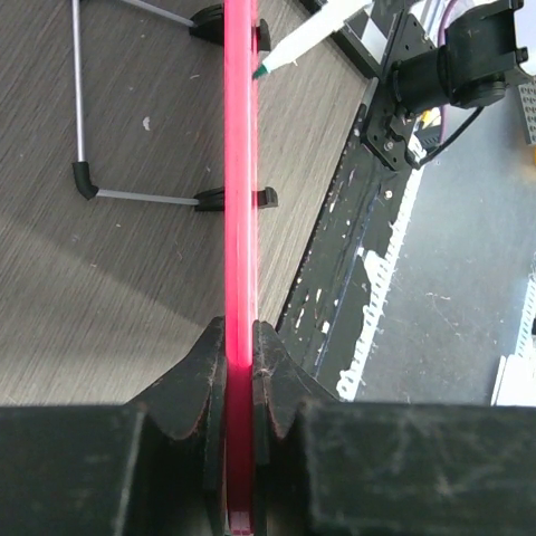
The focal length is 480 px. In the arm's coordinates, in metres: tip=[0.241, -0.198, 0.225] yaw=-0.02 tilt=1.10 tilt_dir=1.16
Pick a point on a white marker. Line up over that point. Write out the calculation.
White marker: pixel (310, 28)
Going straight down, the gripper lands at: (47, 322)
Error right in the picture: about 0.034 m
Error up in the picture: about 0.112 m
Picture right, in the arm's axes = (cos(yaw), sin(yaw)) = (cos(-0.02), sin(-0.02)) = (1.000, -0.020)
Picture up, in the arm's axes = (-sin(yaw), cos(yaw)) = (0.020, 1.000)
Move = error right * picture right + error up * picture up = 0.034 * (1.000, -0.020) + 0.112 * (0.020, 1.000) = (0.036, 0.111) m
New position = tip + move = (0.241, -0.198) + (0.036, 0.111) = (0.277, -0.087) m
Distance to move = sqrt(0.036^2 + 0.111^2) = 0.117 m
Already lined up (within 0.02 m)? 0.117 >= 0.02, so no
